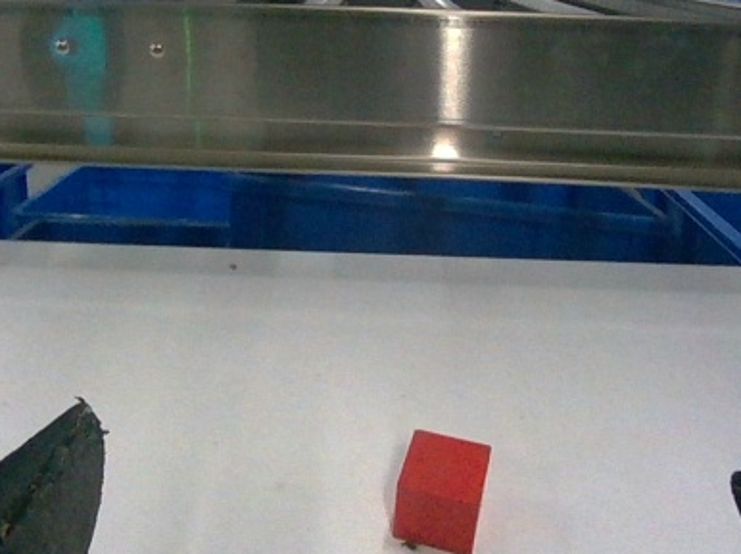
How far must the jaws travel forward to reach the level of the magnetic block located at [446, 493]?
About 0.153 metres.

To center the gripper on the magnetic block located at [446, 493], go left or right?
Right.

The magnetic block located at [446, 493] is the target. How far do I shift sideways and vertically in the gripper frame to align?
Right by 0.028 metres, then down by 0.175 metres.

